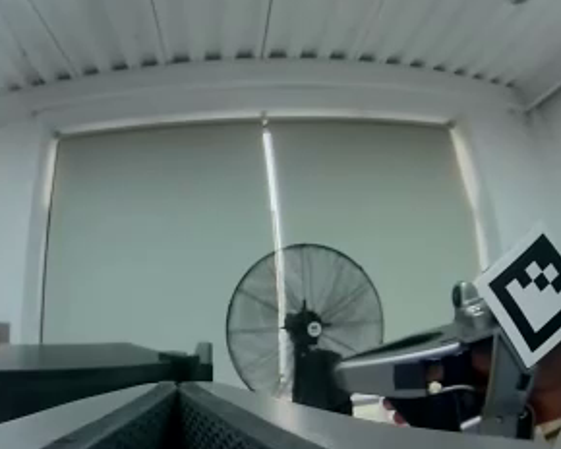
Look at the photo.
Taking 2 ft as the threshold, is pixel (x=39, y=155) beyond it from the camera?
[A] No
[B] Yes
B
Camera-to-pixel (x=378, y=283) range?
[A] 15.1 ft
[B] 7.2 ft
B
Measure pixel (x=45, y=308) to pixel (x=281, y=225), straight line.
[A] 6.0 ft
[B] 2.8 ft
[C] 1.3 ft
A
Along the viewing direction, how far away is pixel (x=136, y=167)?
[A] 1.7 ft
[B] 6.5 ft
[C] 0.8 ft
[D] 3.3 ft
B
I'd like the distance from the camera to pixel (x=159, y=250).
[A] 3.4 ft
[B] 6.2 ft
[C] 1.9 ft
B
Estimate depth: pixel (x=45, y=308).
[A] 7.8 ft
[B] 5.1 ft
B
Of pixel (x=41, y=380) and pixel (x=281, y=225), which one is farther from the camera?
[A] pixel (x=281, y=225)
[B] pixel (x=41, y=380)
A
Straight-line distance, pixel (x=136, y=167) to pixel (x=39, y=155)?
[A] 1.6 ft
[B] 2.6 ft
B
